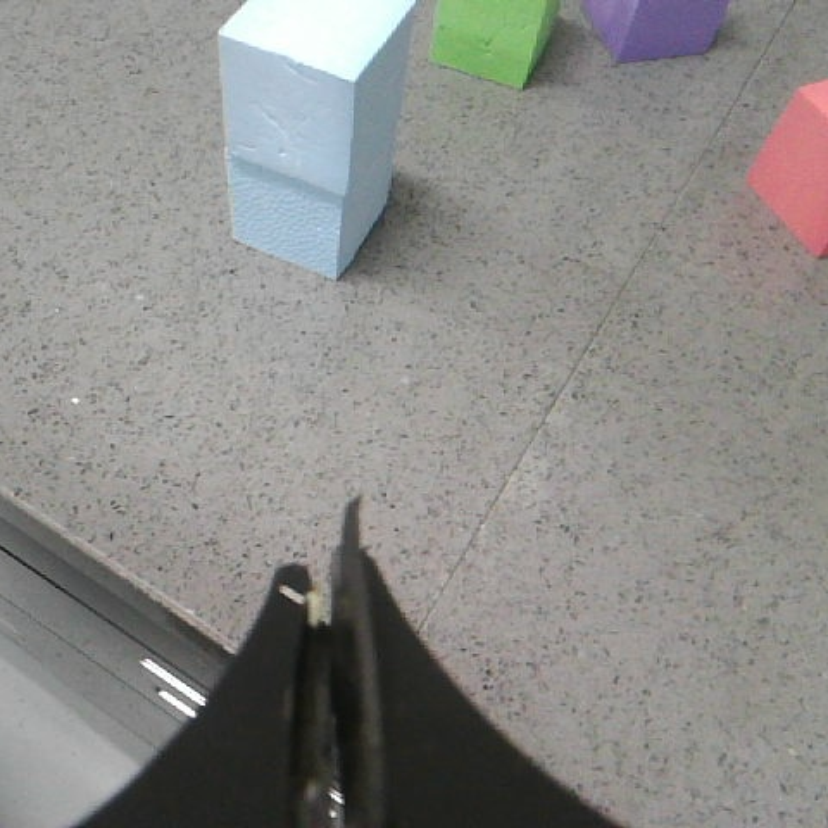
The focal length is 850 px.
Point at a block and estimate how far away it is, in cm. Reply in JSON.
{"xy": [809, 171], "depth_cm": 42.3}
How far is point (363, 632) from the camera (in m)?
0.09
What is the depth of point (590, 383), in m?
0.39
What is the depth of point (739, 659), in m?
0.32
